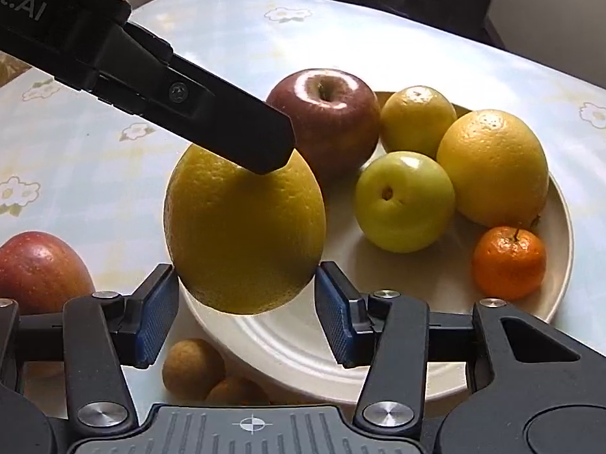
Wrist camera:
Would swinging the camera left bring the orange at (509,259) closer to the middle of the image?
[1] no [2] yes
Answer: [1] no
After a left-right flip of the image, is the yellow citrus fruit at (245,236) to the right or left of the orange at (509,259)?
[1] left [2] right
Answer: [2] right
